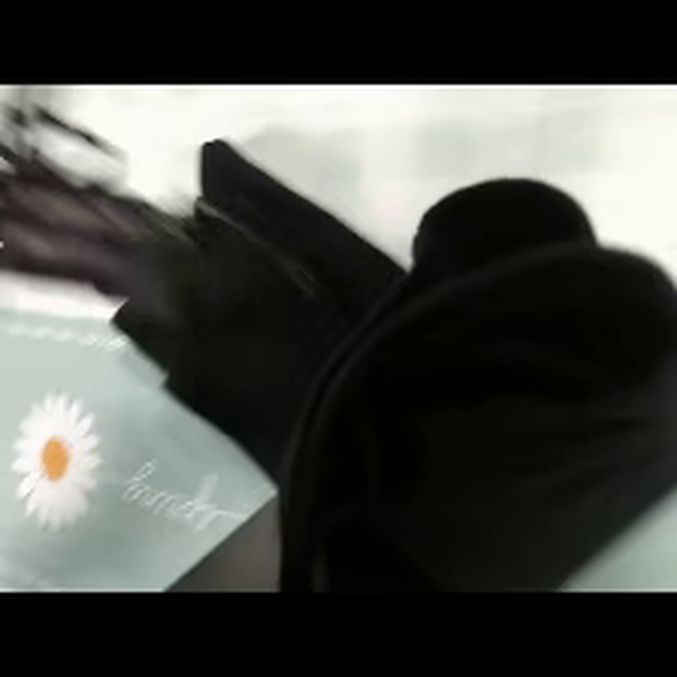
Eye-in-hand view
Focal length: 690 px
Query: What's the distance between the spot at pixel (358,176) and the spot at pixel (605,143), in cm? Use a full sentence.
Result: The spot at pixel (358,176) and the spot at pixel (605,143) are 16.1 cm apart.
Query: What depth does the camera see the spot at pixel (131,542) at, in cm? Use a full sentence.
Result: Measured from the camera, the spot at pixel (131,542) is 58.0 cm away.
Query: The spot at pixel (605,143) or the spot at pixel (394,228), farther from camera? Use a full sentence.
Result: Of the spot at pixel (605,143) and the spot at pixel (394,228), the more distant from the viewpoint is the spot at pixel (394,228).
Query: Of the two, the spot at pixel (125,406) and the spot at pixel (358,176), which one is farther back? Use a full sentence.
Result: Comparing the spot at pixel (125,406) with the spot at pixel (358,176), the object at greater depth is the spot at pixel (125,406).
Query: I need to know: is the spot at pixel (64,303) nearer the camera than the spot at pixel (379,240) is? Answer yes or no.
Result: no
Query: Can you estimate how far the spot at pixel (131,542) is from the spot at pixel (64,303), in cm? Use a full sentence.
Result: In the real scene, the spot at pixel (64,303) and the spot at pixel (131,542) are separated by 23.7 cm, point to point.
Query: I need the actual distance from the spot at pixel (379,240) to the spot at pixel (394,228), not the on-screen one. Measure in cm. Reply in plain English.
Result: Straight-line distance, the spot at pixel (379,240) to the spot at pixel (394,228): 1.3 cm.
